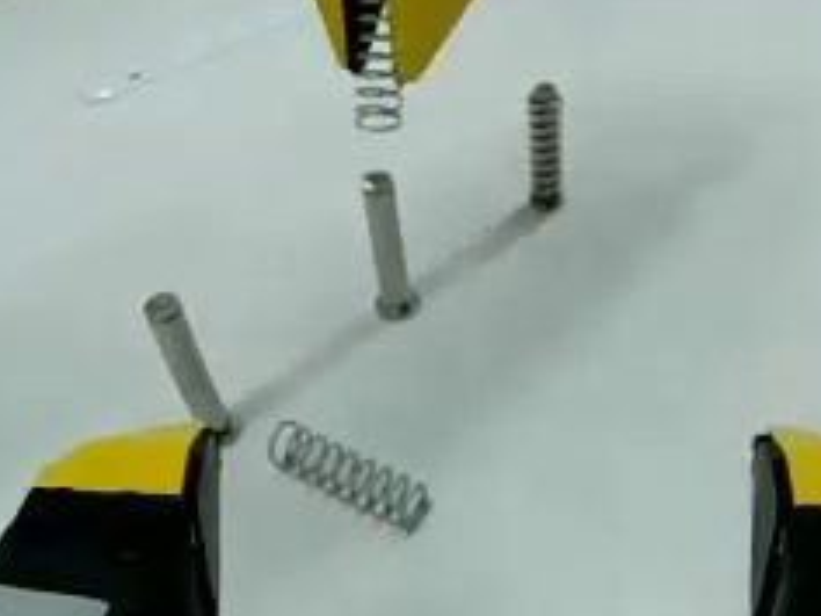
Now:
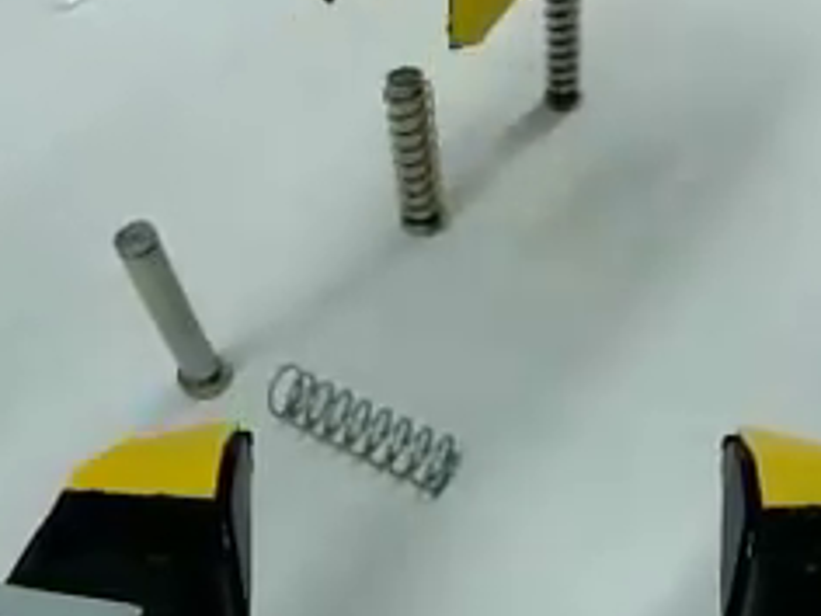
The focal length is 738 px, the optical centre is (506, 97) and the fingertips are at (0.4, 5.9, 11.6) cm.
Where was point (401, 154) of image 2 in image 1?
[377, 246]
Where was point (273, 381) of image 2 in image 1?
[273, 435]
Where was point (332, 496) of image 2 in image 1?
[324, 537]
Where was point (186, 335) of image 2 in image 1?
[201, 393]
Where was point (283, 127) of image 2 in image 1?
[288, 218]
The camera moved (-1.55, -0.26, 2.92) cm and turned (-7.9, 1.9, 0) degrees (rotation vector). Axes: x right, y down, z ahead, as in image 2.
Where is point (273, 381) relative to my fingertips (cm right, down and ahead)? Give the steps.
Match in image 1: (273, 435)
Lens distortion: too large to triangulate
Depth by eye ≈ 19.3 cm
Right of the camera ≈ -6.7 cm
Down from the camera ≈ 8.1 cm
From the fingertips = (right, down, depth) - fingertips = (-6.7, 8.1, 19.3) - (0.4, 5.9, 11.6) = (-7.1, 2.2, 7.7) cm
Between the fingers? no
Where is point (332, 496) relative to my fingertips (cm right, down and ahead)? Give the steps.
Match in image 1: (324, 537)
Lens distortion: too large to triangulate
Depth by eye ≈ 16.2 cm
Right of the camera ≈ -4.3 cm
Down from the camera ≈ 10.0 cm
From the fingertips = (right, down, depth) - fingertips = (-4.3, 10.0, 16.2) - (0.4, 5.9, 11.6) = (-4.7, 4.1, 4.6) cm
Between the fingers? no
